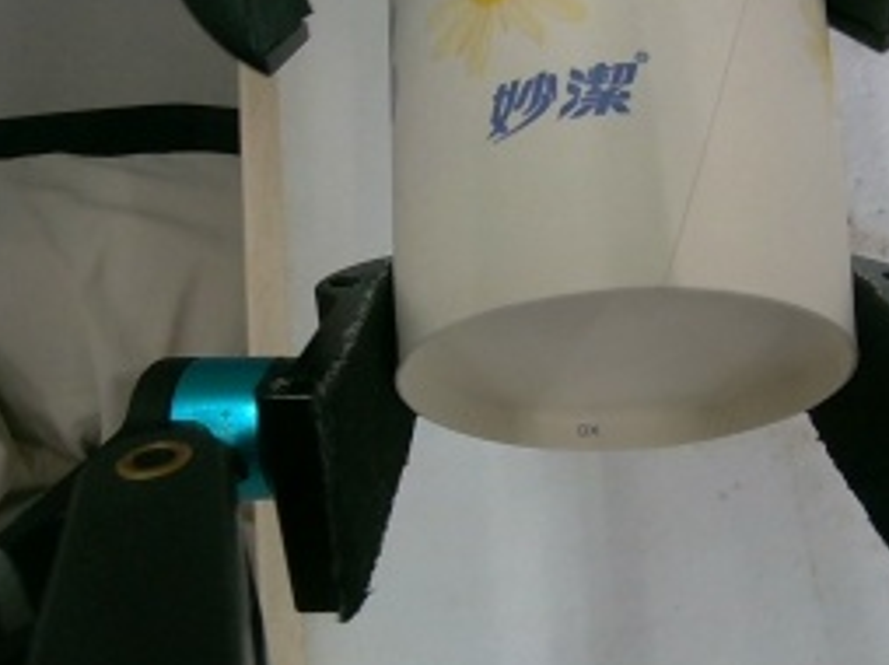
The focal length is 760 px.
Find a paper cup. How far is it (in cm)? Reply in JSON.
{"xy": [621, 271], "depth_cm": 7.1}
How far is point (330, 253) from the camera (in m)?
0.23
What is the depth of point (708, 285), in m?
0.07
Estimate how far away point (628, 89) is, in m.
0.07
